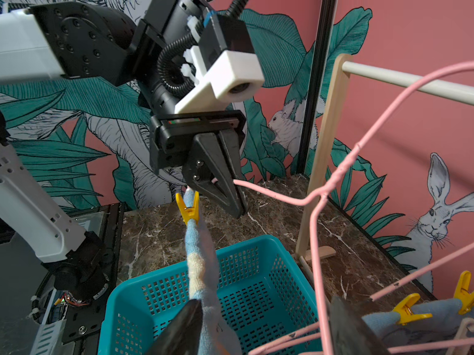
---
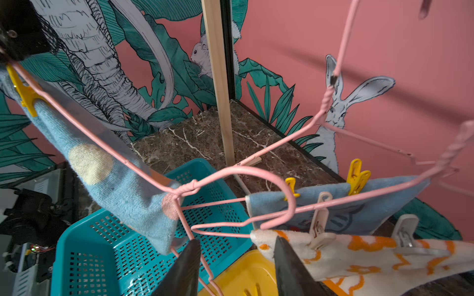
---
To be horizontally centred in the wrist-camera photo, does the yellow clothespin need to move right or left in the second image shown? Left
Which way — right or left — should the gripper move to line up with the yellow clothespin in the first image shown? Right
